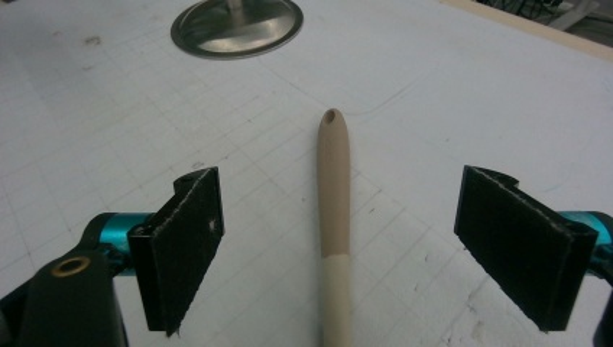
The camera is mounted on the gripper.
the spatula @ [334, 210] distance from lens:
19.0 centimeters
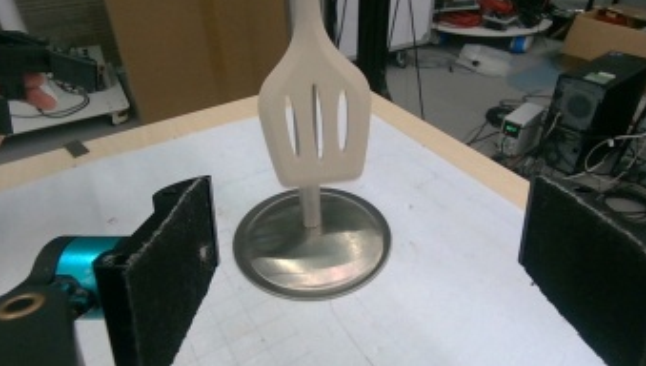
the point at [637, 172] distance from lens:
145.4 centimeters
